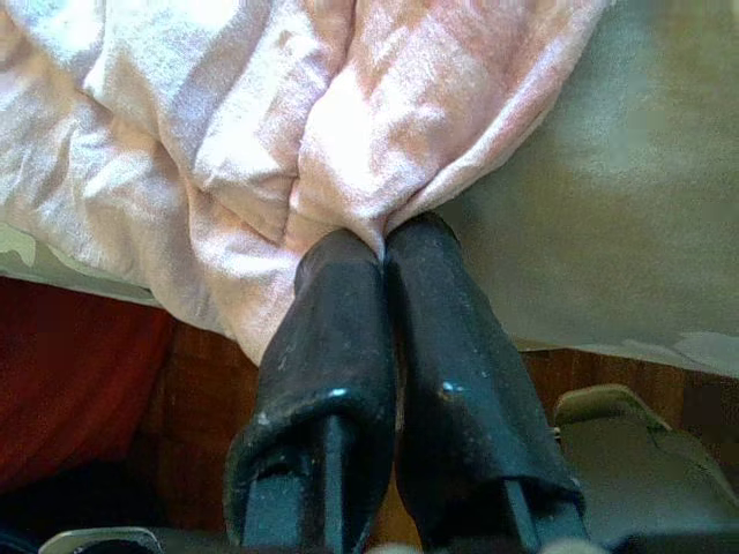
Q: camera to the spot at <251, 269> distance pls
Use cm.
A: 10.4cm
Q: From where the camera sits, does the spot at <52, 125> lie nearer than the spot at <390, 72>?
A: no
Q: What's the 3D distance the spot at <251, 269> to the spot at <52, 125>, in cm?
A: 7.8cm
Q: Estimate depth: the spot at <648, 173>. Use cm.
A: 8.1cm
